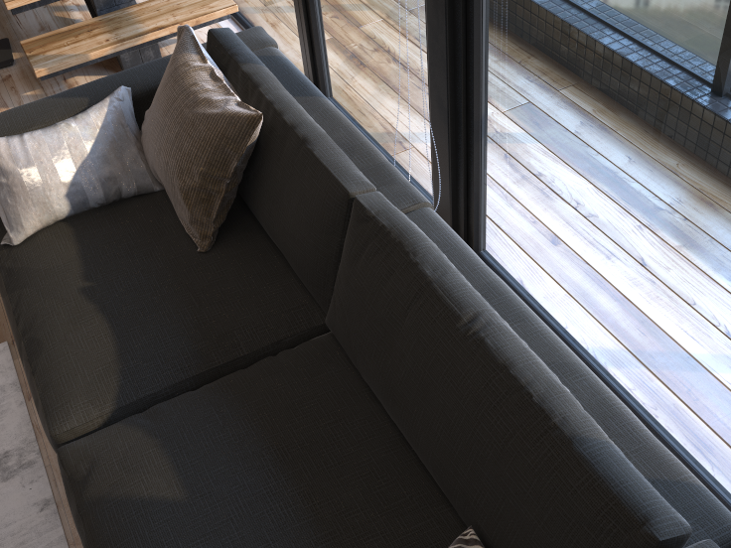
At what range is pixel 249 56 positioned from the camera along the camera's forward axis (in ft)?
7.78

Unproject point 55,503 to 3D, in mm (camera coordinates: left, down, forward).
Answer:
(786, 582, 2178)

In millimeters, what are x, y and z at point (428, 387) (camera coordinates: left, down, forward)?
(-117, 212, 1644)

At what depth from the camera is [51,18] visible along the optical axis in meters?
4.24

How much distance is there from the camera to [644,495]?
1300 millimetres

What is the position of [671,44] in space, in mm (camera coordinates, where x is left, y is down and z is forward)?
(-548, -411, 1621)

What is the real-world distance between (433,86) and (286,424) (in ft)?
3.50

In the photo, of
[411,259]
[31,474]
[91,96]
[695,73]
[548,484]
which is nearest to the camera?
[548,484]

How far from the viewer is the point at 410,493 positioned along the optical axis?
5.58ft

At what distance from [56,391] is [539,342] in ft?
3.59

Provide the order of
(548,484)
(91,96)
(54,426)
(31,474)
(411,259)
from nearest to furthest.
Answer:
(548,484), (411,259), (54,426), (31,474), (91,96)

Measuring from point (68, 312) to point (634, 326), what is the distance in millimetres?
1362

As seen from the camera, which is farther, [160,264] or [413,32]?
[413,32]

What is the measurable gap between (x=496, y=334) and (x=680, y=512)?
1.36 ft

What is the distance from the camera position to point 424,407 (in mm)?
1661

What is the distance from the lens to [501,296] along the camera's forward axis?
1.77m

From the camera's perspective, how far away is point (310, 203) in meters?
2.02

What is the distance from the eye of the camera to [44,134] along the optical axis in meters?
2.35

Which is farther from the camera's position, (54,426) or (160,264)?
(160,264)

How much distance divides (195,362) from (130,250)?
44 centimetres

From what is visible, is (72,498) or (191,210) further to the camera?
(191,210)

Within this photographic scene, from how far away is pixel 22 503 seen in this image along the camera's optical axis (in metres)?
2.18

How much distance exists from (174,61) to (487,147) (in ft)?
2.85
